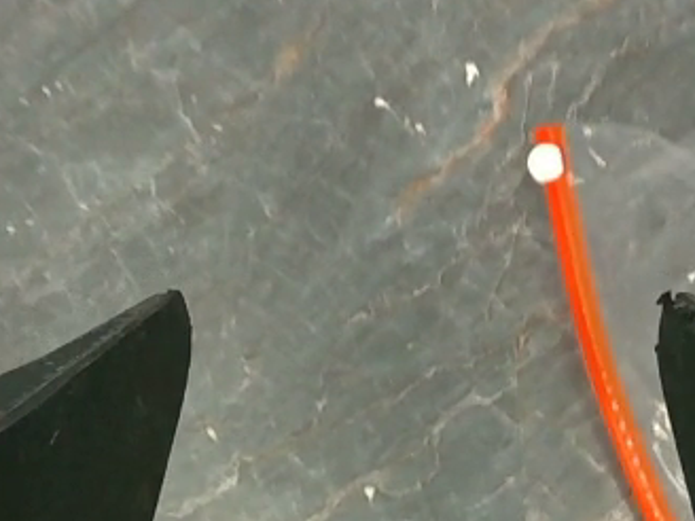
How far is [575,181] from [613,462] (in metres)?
0.129

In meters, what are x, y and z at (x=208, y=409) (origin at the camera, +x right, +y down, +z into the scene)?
(-0.064, 0.069, 0.400)

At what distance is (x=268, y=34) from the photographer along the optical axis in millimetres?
435

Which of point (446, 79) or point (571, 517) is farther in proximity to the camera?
point (446, 79)

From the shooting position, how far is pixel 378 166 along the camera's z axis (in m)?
0.406

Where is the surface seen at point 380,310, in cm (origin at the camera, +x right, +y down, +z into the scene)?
(1.6, 2.3, 39.1)

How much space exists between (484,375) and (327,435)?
76 mm

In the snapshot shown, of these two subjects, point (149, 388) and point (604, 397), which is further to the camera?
point (604, 397)

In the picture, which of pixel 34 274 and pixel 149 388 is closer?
pixel 149 388

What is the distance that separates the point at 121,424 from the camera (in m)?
0.123

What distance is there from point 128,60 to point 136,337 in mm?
355

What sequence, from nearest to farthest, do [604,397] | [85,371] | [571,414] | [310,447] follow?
[85,371] < [604,397] < [571,414] < [310,447]

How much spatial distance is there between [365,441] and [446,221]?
0.108m

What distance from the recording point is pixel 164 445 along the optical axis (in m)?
0.141

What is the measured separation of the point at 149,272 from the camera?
16.59 inches

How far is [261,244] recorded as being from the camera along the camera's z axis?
1.349 feet

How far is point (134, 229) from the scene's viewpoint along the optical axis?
428 mm

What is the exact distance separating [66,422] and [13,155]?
384 millimetres

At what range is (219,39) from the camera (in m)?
0.442

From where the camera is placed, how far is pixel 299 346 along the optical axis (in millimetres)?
396

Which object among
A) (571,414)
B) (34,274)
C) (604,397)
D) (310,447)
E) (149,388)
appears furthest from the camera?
(34,274)

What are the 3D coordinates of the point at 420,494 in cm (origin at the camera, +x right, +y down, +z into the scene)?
(3.3, 10.3, 37.0)

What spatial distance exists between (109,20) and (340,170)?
161mm
